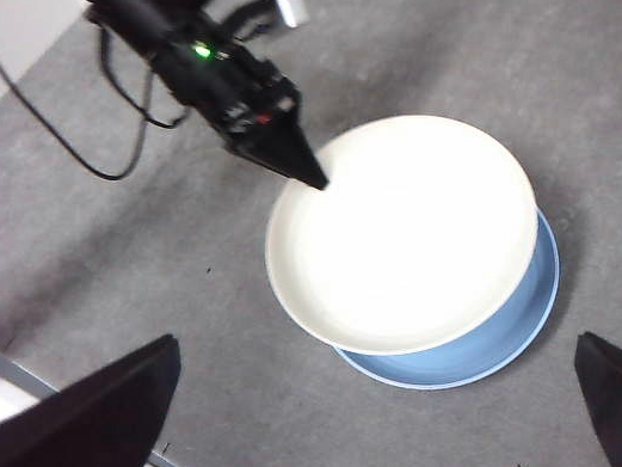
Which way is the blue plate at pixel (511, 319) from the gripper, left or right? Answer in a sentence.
For alignment with the blue plate at pixel (511, 319), the direction of travel is right.
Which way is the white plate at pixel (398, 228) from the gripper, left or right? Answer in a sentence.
For alignment with the white plate at pixel (398, 228), the direction of travel is right.
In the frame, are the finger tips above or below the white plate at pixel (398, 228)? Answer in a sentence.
In the frame, the finger tips are below the white plate at pixel (398, 228).
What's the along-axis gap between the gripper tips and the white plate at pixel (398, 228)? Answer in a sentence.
Along where the gripper points, the separation between its tips and the white plate at pixel (398, 228) is 28.4 centimeters.
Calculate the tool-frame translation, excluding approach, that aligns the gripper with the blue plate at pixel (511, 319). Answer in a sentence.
To line the gripper up with the blue plate at pixel (511, 319) in its own frame, it should move 10.1 centimeters right and 14.5 centimeters down.
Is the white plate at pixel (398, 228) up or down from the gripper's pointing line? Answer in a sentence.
For pointing at the white plate at pixel (398, 228), the required vertical shift in gripper coordinates is down.
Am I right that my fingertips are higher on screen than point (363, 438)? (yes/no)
Yes.
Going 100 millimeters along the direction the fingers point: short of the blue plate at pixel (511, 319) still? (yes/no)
yes
